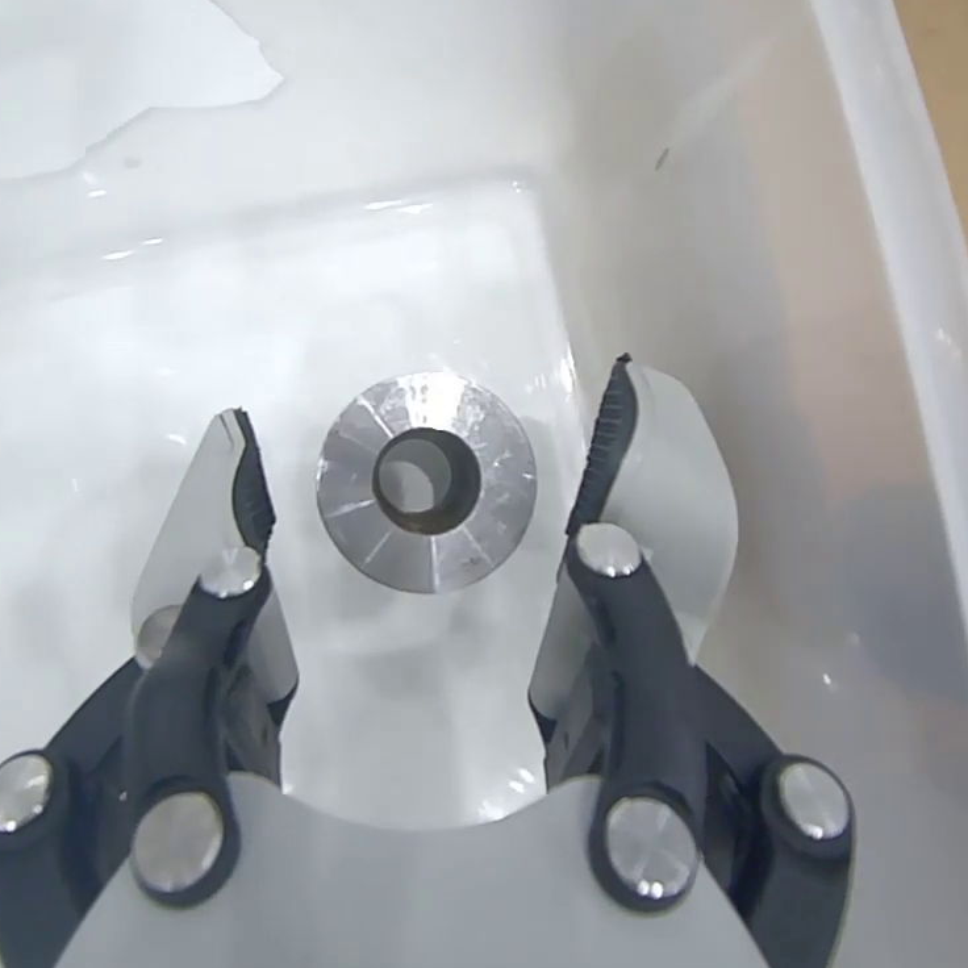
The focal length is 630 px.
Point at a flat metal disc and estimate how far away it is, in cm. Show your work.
Position in the image: (480, 532)
Edge pixels: (316, 483), (537, 483)
Size in the image = 537 - 316 = 221 px
Physical size ~ 3.9 cm
Distance = focal length * physical size / size in the image = 630 * 3.9 / 221 = 11.1 cm
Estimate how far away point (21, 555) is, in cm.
15.2
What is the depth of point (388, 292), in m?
0.163
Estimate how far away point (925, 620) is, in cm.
7.0
